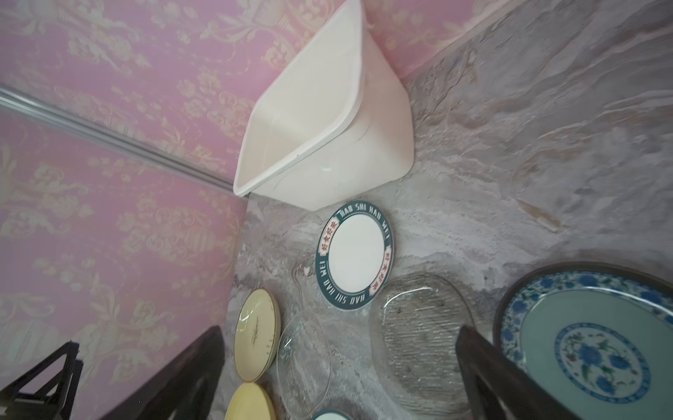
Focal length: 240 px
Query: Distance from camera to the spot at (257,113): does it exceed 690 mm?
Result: No.
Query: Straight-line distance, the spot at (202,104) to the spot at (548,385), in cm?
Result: ~75.4 cm.
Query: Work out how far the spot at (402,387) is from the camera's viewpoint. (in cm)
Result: ~30.7 cm.
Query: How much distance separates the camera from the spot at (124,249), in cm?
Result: ~65.3 cm.
